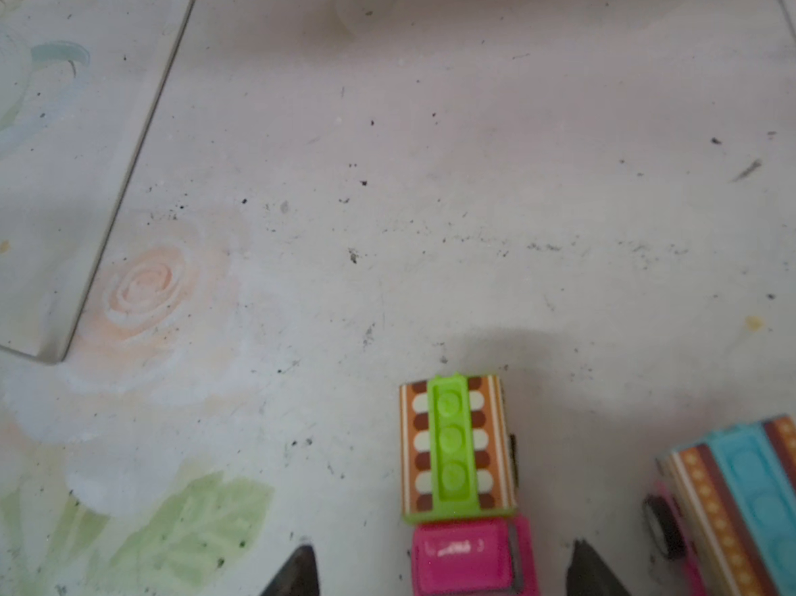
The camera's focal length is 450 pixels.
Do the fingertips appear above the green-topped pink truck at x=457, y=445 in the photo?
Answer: no
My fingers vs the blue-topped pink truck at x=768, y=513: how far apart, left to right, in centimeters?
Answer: 6.1 centimeters to the right
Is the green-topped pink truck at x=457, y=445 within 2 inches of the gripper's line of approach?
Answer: yes
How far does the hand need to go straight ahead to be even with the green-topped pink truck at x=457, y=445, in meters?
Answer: approximately 0.015 meters
